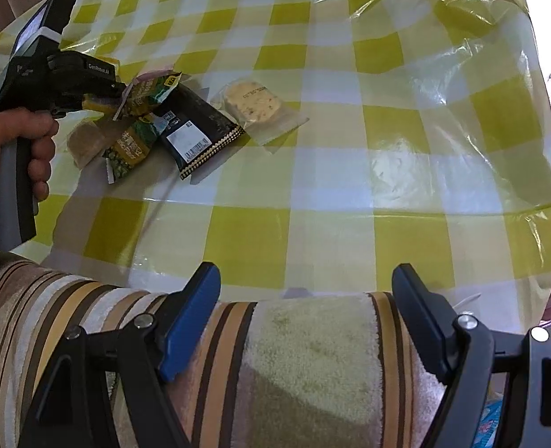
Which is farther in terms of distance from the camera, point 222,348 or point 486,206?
point 486,206

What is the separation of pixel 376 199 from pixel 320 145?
0.06 m

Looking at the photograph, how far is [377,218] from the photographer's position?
178mm

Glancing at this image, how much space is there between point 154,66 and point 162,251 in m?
0.27

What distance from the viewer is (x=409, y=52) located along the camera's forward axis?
221 mm

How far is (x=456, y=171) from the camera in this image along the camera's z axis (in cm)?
18.4

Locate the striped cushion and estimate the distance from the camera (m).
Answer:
(303, 385), 0.087 m

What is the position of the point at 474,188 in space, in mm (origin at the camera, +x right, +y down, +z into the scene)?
(156, -25, 175)

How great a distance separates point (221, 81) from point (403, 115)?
0.19 m

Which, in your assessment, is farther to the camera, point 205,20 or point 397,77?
point 205,20

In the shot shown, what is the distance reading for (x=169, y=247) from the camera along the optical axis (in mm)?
186

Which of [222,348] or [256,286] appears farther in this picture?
[256,286]

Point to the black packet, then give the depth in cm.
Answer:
(196, 131), 21.1 cm

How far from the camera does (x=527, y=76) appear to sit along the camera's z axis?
0.13 m

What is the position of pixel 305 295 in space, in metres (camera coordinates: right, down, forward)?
(0.018, 0.044, 0.164)

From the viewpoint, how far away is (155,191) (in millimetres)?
208

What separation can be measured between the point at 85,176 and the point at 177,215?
0.429ft

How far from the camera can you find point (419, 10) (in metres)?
0.20

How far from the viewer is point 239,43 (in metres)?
0.29
